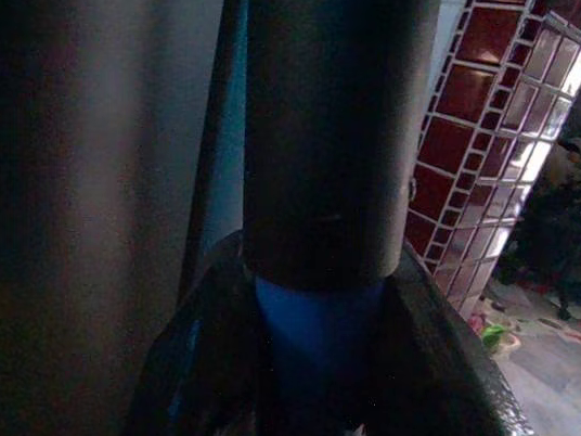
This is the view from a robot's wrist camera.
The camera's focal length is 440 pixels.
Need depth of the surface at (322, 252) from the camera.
6.1 cm
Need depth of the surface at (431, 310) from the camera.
6.6 cm
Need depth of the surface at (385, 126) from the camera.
5.9 cm
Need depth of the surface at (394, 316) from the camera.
6.9 cm
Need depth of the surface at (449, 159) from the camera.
44.4 cm
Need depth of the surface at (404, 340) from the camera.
6.5 cm
